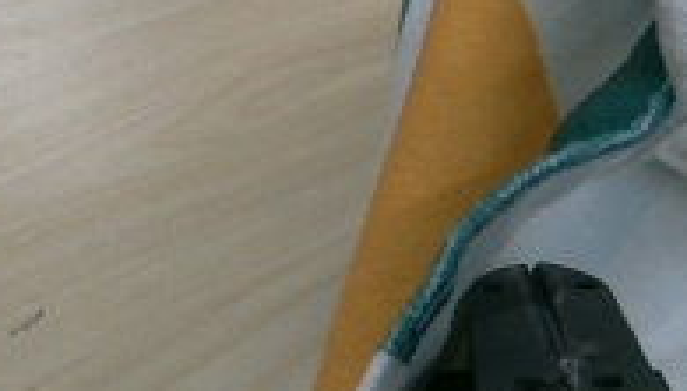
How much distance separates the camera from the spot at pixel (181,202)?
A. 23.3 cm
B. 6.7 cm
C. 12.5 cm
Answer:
A
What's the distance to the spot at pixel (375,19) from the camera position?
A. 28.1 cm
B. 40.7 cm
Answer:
A
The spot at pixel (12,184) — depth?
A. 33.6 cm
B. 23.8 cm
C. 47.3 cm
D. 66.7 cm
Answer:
B
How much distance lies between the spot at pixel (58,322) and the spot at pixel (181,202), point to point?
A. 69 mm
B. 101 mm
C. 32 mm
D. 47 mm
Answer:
D
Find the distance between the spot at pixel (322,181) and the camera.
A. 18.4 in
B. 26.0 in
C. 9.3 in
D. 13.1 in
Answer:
C
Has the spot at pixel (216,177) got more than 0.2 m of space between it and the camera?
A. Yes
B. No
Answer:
A
